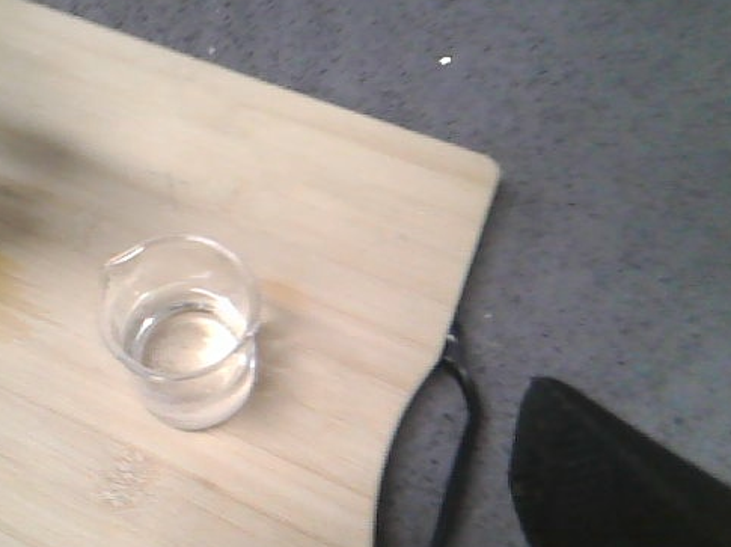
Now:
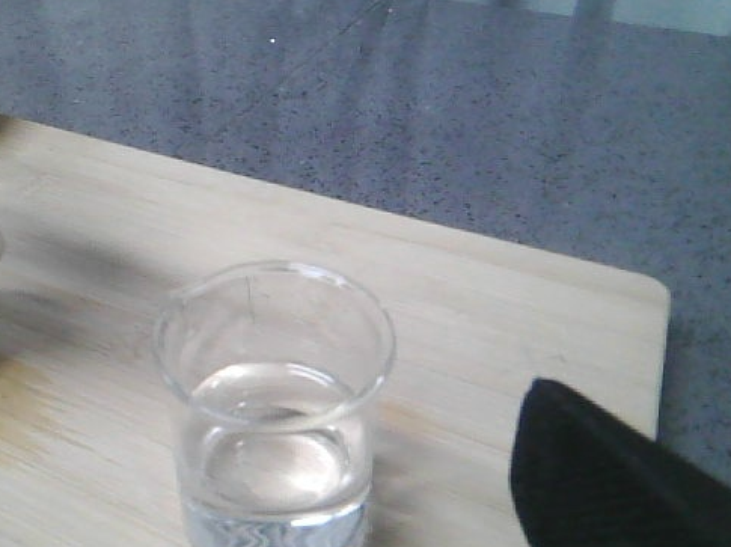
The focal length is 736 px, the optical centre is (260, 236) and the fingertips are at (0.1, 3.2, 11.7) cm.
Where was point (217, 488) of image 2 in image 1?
[151, 370]
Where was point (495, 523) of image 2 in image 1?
[337, 371]
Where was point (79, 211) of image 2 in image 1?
[19, 93]
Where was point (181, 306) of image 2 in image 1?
[113, 270]
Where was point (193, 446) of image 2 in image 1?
[131, 345]
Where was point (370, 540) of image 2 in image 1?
[255, 386]
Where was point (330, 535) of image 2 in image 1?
[229, 388]
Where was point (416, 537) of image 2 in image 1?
[285, 383]
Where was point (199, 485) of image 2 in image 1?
[138, 369]
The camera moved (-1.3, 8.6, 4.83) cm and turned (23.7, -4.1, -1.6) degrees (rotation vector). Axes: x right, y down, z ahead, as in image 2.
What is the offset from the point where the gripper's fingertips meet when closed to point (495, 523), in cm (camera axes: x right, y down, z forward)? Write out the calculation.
In image 1: (337, 371)
Lens distortion: small
Corrected for the turn = (337, 371) rotated by (-23.7, 4.1, 1.6) degrees = (402, 742)
Parallax in y = 742 - 523 = 219 px
Pixels from centre = 742 - 236 = 506 px
Depth = (focal length × move down - pixels from centre × move ahead) / parallax = (736 × 8.6 - 506 × 4.83) / 219 = (6329.6 - 2443.98) / 219 = 3885.62 / 219 = 17.7 cm
Right of the camera = (x - centre x) × depth / focal length = (495 - 260) × 17.7 / 736 = 5.7 cm
Down from the camera = (y - centre y) × depth / focal length = (523 - 236) × 17.7 / 736 = 6.9 cm
From the fingertips = (right, down, depth) - fingertips = (5.7, 6.9, 17.7) - (0.1, 3.2, 11.7) = (5.6, 3.7, 6.0) cm
Between the fingers? no
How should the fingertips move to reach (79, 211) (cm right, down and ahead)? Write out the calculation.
In image 1: (19, 93)
Lens distortion: small
Corrected for the turn = (19, 93) rotated by (-23.7, 4.1, 1.6) degrees = (75, 396)
Parallax in y = 396 - 211 = 185 px
Pixels from centre = 396 - 236 = 160 px
Depth = (focal length × move down - pixels from centre × move ahead) / parallax = (736 × 8.6 - 160 × 4.83) / 185 = (6329.6 - 772.8) / 185 = 5556.8 / 185 = 30.0 cm
Right of the camera = (x - centre x) × depth / focal length = (79 - 260) × 30.0 / 736 = -7.4 cm
Down from the camera = (y - centre y) × depth / focal length = (211 - 236) × 30.0 / 736 = -1.0 cm
From the fingertips = (right, down, depth) - fingertips = (-7.4, -1.0, 30.0) - (0.1, 3.2, 11.7) = (-7.5, -4.2, 18.3) cm
Between the fingers? no
